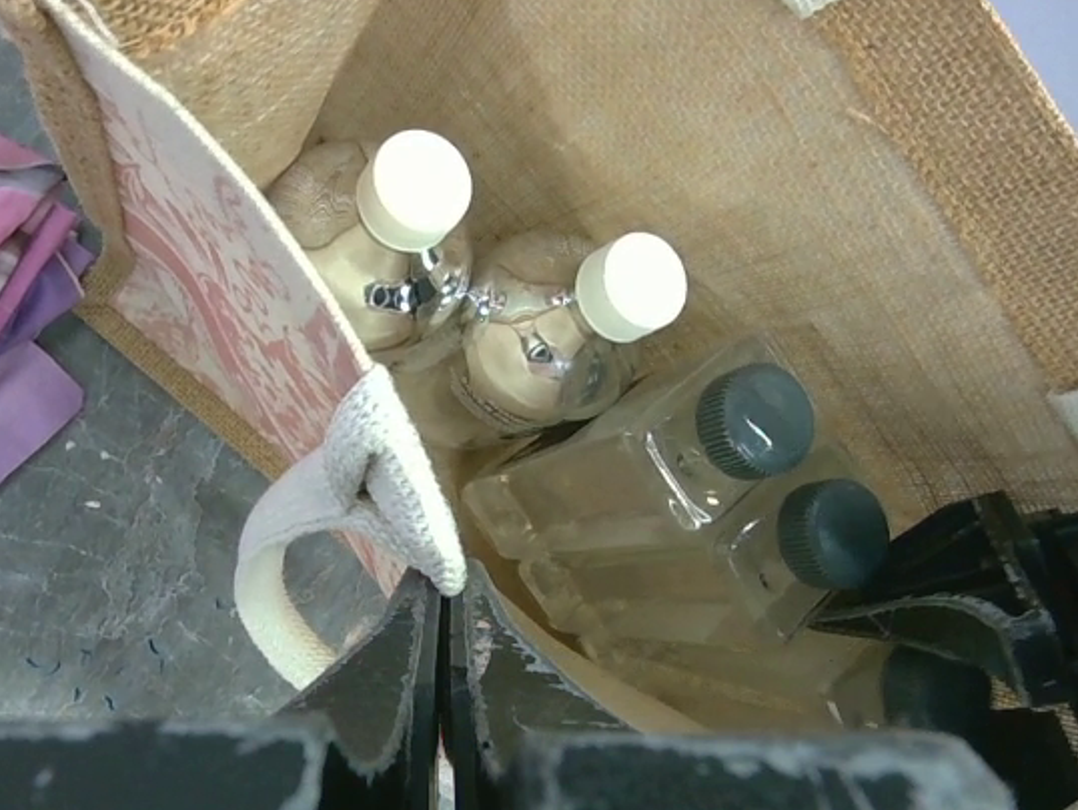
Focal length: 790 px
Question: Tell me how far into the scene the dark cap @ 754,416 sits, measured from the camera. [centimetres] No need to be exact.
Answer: 24 cm

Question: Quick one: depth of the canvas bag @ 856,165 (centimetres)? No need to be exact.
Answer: 21 cm

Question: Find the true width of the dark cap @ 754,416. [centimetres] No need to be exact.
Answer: 4 cm

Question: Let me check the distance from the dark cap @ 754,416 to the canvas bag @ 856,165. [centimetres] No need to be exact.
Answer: 7 cm

